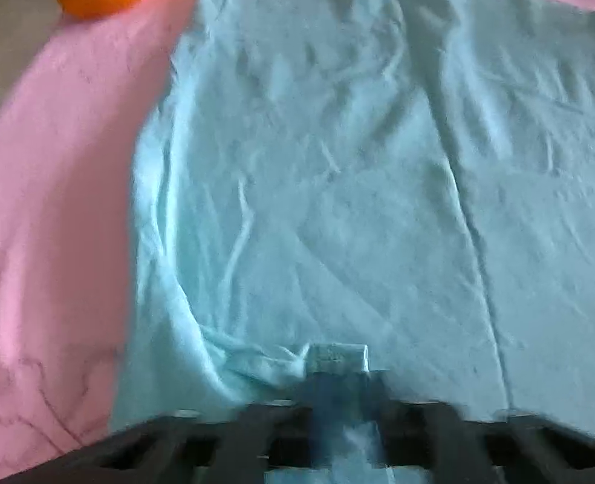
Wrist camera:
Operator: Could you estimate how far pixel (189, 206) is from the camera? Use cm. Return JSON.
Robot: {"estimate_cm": 21.8}
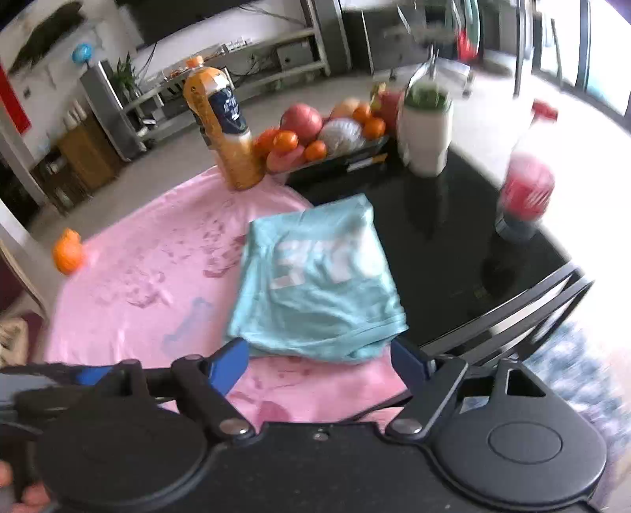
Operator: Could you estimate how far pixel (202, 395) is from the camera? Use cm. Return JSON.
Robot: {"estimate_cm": 6.6}
